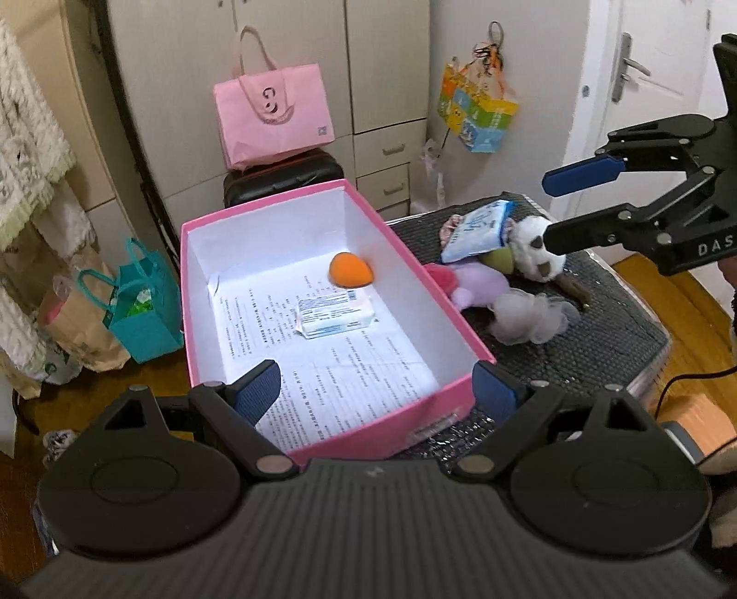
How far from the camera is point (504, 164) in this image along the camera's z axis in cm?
102.1

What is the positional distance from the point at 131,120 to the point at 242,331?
85.8cm

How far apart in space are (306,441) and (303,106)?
89.3 cm

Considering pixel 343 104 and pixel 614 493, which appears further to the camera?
pixel 343 104

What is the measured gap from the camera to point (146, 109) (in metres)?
0.73

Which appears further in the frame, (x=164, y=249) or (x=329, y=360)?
(x=164, y=249)

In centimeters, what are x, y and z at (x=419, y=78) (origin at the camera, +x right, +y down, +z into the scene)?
(17.8, -78.7, 113.8)

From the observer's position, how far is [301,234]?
1.418ft

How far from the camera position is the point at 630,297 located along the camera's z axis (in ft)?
1.34

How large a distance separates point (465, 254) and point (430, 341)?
13.3cm

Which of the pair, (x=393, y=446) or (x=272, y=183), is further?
(x=272, y=183)

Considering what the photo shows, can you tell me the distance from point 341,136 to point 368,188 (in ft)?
0.91

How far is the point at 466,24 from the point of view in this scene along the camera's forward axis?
34.64 inches

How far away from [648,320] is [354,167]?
1124 mm

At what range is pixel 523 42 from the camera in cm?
73.1

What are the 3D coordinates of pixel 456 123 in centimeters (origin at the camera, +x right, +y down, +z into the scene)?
(26.9, -51.9, 99.8)

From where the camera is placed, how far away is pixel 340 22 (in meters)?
0.86

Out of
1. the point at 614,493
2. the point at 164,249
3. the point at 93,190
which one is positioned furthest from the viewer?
the point at 164,249

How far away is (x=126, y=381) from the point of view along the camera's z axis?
1.01 meters

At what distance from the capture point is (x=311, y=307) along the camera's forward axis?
37.5cm

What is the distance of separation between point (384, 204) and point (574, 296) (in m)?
1.15

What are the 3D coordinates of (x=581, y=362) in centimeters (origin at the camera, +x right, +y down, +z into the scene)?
(24.4, 9.0, 34.2)

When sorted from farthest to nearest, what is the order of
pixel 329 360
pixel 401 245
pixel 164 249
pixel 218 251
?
pixel 164 249, pixel 218 251, pixel 329 360, pixel 401 245
